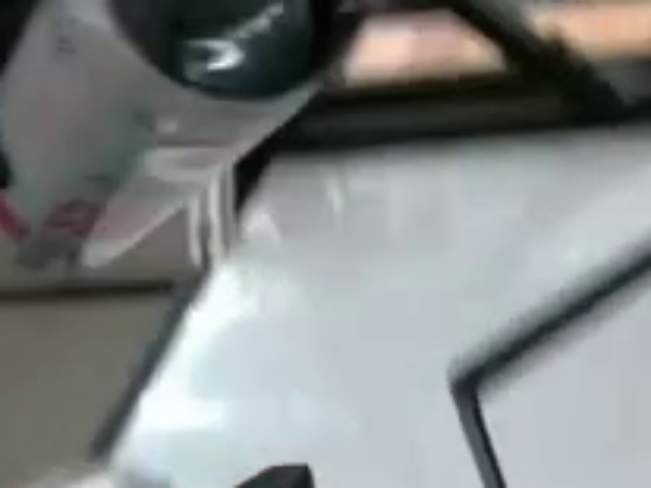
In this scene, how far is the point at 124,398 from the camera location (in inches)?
22.35

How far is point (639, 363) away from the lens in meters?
0.468

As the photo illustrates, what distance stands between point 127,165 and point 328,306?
356mm

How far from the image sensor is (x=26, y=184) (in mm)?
246

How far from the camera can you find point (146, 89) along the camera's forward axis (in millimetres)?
213

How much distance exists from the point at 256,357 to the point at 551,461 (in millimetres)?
188

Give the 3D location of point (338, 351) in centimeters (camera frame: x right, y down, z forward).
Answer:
(0.8, 5.6, 54.6)

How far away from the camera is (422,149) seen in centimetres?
69.0

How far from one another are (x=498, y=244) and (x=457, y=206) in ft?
0.168

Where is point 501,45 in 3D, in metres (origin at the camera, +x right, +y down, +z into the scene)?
(0.106, -0.117, 0.615)

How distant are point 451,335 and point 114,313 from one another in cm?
200.5

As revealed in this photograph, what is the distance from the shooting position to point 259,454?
1.647ft

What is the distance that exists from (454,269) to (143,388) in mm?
178

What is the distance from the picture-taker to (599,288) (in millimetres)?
233

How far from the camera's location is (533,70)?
622mm

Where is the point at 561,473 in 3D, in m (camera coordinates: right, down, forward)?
(0.102, 0.099, 0.430)

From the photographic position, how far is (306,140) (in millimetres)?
727

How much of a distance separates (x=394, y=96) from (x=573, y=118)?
0.136m
